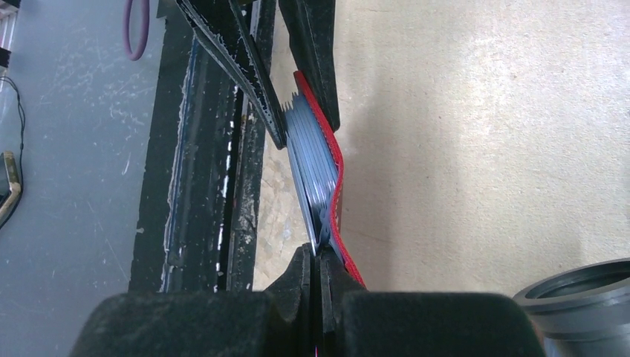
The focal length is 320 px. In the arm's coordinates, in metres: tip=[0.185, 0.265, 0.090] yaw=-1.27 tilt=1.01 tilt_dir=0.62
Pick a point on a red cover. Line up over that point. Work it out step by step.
Red cover: at (340, 162)
Where the gripper would land: (372, 256)
Offset right in the image ≈ 0.016 m, ignoring height (the point only appears left of the landing spot because of the viewpoint)
Offset up in the image ≈ 0.043 m
Image right, in the arm's axes = (cos(yaw), sin(yaw)) = (cos(-1.27), sin(-1.27)) = (0.296, -0.955)
Image up, in the arm's axes = (-sin(yaw), cos(yaw)) = (0.955, 0.296)
Move = offset right × image right + offset up × image up = 0.016 × (0.296, -0.955) + 0.043 × (0.955, 0.296) = (0.046, -0.003) m
Goal = tip + move = (0.185, 0.265) + (0.046, -0.003) = (0.231, 0.262) m
Distance to move = √(0.046² + (-0.003)²) = 0.046 m
Lined up before moving (within 0.02 m)? 0.046 ≥ 0.02, so no
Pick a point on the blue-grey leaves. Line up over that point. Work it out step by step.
Blue-grey leaves: at (309, 161)
Where the gripper would land: (372, 256)
Offset right in the image ≈ 0.002 m
Offset up in the image ≈ 0.046 m
Image right, in the arm's axes = (cos(yaw), sin(yaw)) = (cos(-1.27), sin(-1.27)) = (0.296, -0.955)
Image up, in the arm's axes = (-sin(yaw), cos(yaw)) = (0.955, 0.296)
Move = offset right × image right + offset up × image up = 0.002 × (0.296, -0.955) + 0.046 × (0.955, 0.296) = (0.045, 0.012) m
Goal = tip + move = (0.185, 0.265) + (0.045, 0.012) = (0.230, 0.277) m
Distance to move = √(0.045² + 0.012²) = 0.047 m
Lined up before moving (within 0.02 m)? 0.047 ≥ 0.02, so no
